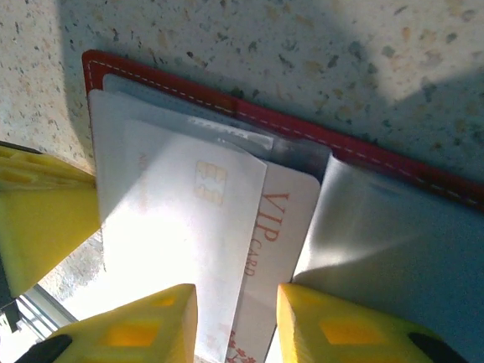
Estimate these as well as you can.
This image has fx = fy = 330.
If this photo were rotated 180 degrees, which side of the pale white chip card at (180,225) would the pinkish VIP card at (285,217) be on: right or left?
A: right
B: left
B: left
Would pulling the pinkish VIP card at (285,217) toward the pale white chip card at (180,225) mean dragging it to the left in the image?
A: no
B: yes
B: yes
